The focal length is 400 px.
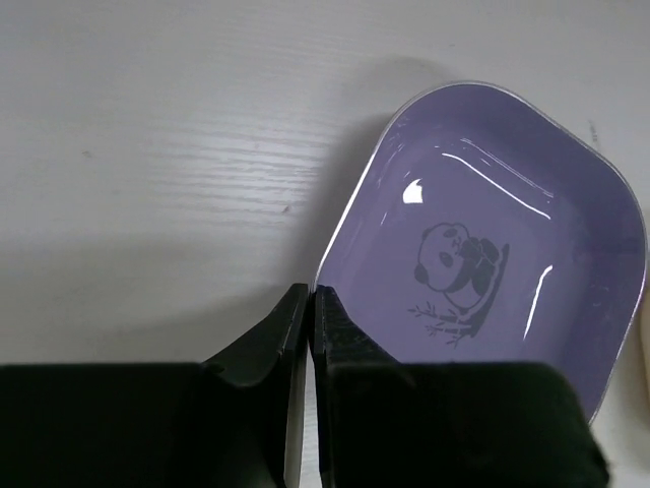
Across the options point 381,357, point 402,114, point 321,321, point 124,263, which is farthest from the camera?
point 402,114

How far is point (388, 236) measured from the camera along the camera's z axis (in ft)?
0.556

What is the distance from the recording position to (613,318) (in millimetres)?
194

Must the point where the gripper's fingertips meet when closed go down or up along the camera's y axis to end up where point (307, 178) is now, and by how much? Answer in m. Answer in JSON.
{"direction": "up", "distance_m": 0.045}

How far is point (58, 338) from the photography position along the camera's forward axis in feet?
0.446

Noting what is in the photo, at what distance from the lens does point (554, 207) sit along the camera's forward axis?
19.7 centimetres

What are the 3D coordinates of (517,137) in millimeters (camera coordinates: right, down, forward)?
(84, -49, 174)

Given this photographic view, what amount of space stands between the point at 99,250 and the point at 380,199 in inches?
4.31

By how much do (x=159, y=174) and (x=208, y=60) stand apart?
1.83 inches

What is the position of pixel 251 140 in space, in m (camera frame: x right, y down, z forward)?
(-0.030, -0.042, 0.154)

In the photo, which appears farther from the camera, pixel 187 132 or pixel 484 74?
pixel 484 74

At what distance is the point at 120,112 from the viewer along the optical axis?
13.9cm

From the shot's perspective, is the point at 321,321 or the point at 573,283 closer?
the point at 321,321

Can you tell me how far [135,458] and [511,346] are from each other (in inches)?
7.86

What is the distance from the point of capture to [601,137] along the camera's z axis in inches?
8.48

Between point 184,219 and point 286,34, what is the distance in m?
0.084

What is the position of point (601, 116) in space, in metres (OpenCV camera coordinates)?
(0.150, -0.073, 0.215)

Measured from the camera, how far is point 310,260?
164mm

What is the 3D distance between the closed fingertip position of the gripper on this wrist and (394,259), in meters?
0.042

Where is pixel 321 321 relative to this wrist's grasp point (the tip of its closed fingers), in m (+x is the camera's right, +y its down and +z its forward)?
(0.004, 0.003, -0.045)

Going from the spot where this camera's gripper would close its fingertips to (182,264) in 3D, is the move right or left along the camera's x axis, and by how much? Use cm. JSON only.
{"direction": "left", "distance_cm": 4.8}

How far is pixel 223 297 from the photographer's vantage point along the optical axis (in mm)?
154

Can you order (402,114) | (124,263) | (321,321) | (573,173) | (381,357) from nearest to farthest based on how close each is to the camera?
(381,357) < (321,321) < (124,263) < (402,114) < (573,173)

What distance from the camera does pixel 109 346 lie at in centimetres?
14.1

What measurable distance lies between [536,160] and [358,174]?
8.5cm

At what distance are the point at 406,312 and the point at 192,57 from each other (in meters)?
0.133
